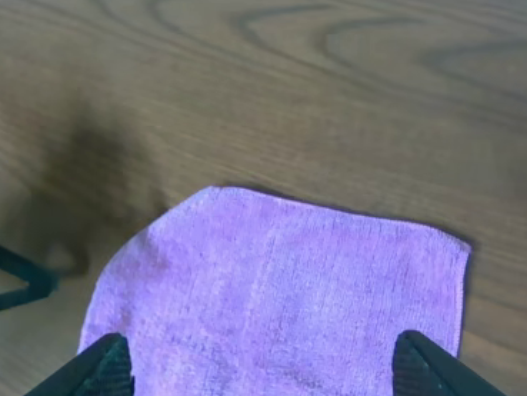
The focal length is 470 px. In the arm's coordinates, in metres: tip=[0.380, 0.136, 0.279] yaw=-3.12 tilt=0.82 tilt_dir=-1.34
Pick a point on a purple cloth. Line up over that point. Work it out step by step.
Purple cloth: at (264, 292)
Spot straight below the gripper: (337, 376)
Gap right in the image: about -0.057 m
Gap up in the image: about 0.066 m
Image right, in the arm's axes = (cos(yaw), sin(yaw)) = (cos(-3.12), sin(-3.12)) = (-1.000, -0.022)
Image up, in the arm's axes = (-sin(yaw), cos(yaw)) = (0.022, -1.000)
Move = gap right * image right + gap up * image up = -0.057 * (-1.000, -0.022) + 0.066 * (0.022, -1.000) = (0.058, -0.065) m
Goal = tip + move = (0.380, 0.136) + (0.058, -0.065) = (0.438, 0.071) m
Distance to move = sqrt(0.058^2 + (-0.065)^2) = 0.087 m
Lined up before moving (within 0.02 m)? 0.087 >= 0.02, so no
